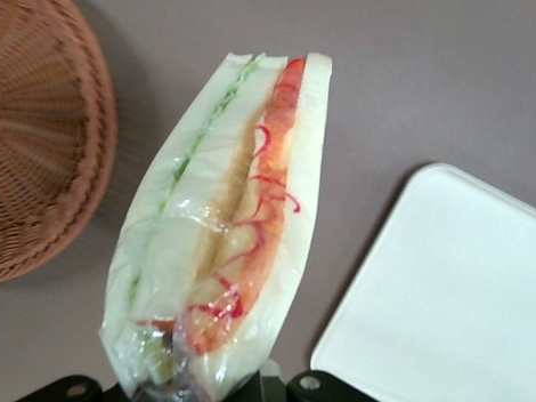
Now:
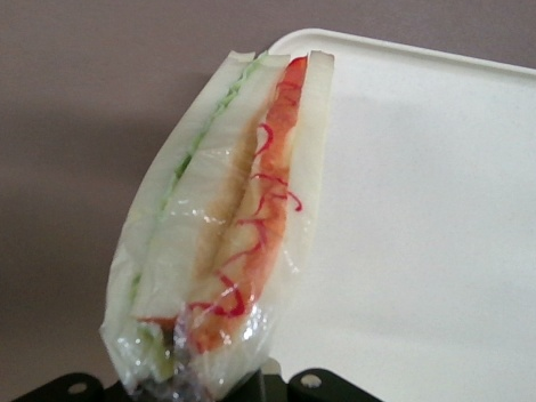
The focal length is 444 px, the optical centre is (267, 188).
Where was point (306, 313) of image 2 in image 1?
[386, 335]
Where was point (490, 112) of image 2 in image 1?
[535, 242]
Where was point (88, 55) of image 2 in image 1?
hidden
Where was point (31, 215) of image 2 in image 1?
hidden
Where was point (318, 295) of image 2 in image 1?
[398, 325]
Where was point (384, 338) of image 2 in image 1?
[429, 363]
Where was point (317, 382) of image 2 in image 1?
on the gripper
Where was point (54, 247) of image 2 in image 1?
hidden
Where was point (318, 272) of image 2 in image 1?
[403, 311]
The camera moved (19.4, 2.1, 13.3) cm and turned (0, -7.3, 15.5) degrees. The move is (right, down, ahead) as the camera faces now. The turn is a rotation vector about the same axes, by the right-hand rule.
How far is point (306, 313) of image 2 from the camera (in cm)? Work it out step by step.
In image 1: (386, 335)
Lens distortion: small
Corrected for the turn = (386, 335) rotated by (0, 7.3, -15.5) degrees = (486, 295)
Disparity in x = 486 − 306 = 180 px
Pixels from centre = 486 − 267 = 219 px
Depth = (focal length × move right − pixels from centre × move ahead) / disparity = (444 × 19.4 − 219 × 13.3) / 180 = (8613.6 − 2912.7) / 180 = 5700.9 / 180 = 31.7 cm
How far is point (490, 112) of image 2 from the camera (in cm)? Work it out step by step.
In image 1: (535, 242)
Lens distortion: small
Corrected for the turn = (535, 242) rotated by (0, 7.3, -15.5) degrees = (624, 158)
Disparity in x = 624 − 490 = 134 px
Pixels from centre = 624 − 267 = 357 px
Depth = (focal length × move right − pixels from centre × move ahead) / disparity = (444 × 19.4 − 357 × 13.3) / 134 = (8613.6 − 4748.1) / 134 = 3865.5 / 134 = 28.8 cm
